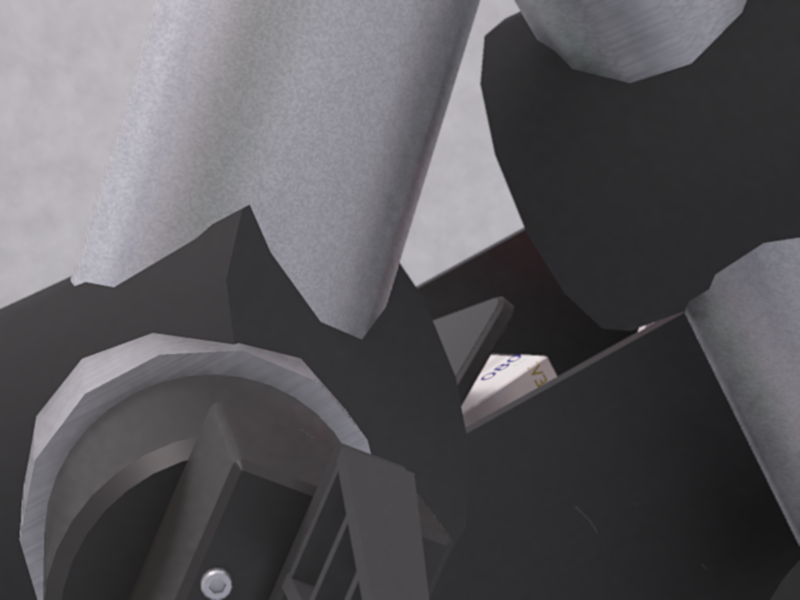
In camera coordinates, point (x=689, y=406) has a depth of 0.597 m.
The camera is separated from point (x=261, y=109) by 0.388 m.
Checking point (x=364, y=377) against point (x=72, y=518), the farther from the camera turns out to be point (x=364, y=377).
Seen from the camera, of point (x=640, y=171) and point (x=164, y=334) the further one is point (x=640, y=171).
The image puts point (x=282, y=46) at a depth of 0.388 m.
